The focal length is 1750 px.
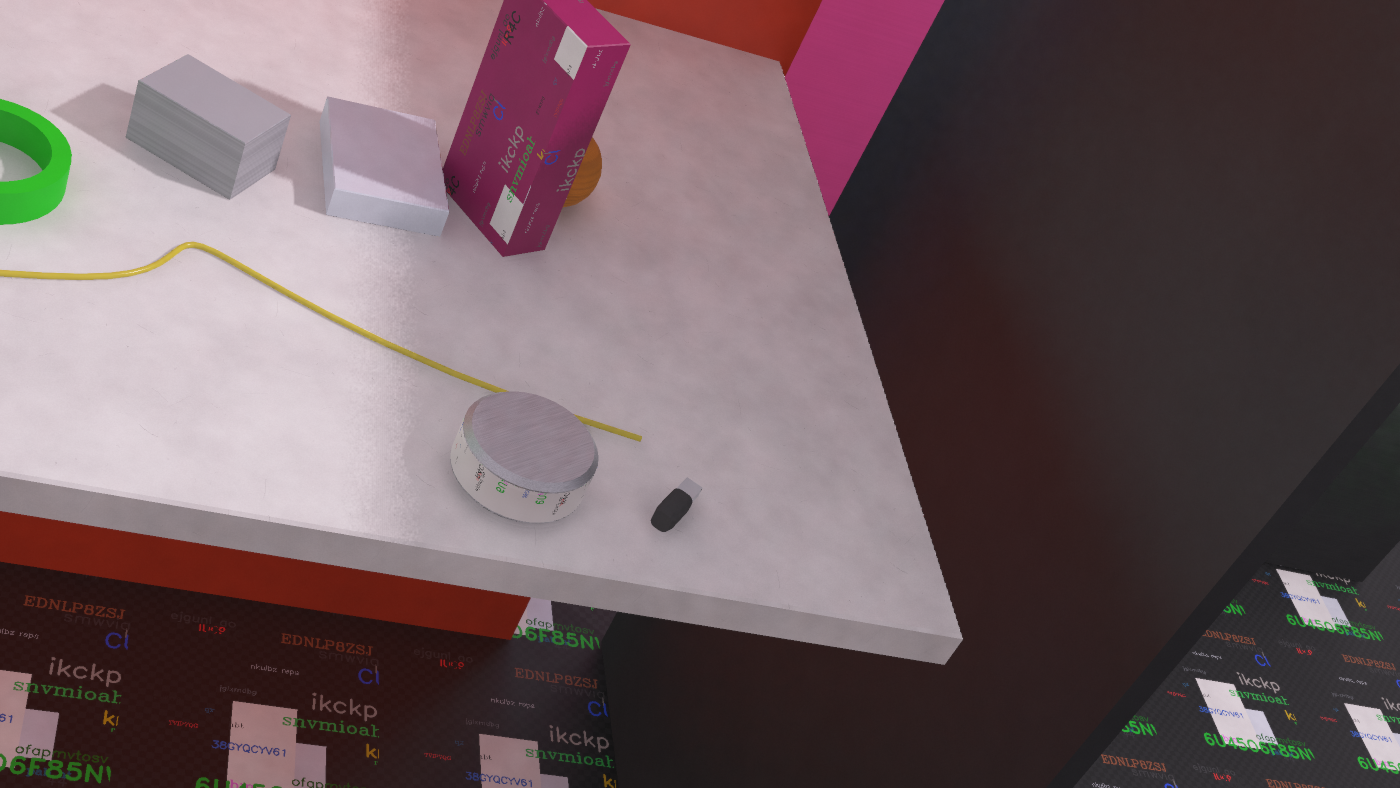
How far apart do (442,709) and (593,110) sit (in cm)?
102.1

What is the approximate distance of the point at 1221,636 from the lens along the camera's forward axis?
2691 millimetres

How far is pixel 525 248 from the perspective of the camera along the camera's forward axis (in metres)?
1.24

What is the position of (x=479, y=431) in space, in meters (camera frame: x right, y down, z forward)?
(-0.130, 0.022, 1.031)

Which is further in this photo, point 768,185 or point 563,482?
point 768,185

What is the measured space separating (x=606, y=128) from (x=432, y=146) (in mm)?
201

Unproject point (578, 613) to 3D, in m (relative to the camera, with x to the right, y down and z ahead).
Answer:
(-0.153, 0.276, 2.201)

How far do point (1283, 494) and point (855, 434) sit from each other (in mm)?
303

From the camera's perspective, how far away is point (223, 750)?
1.85 m

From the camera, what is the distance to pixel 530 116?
1179mm

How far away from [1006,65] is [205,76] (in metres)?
0.68

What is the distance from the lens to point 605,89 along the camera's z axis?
116.8 cm

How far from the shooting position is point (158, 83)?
3.751 ft

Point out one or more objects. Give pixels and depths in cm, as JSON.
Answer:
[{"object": "plug", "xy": [675, 505], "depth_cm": 107.8}, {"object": "box", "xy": [531, 118], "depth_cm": 117.8}]

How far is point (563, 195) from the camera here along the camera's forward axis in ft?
4.01

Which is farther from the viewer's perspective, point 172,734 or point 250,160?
point 172,734

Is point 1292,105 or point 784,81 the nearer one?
point 1292,105

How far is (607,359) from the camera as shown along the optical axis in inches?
46.82
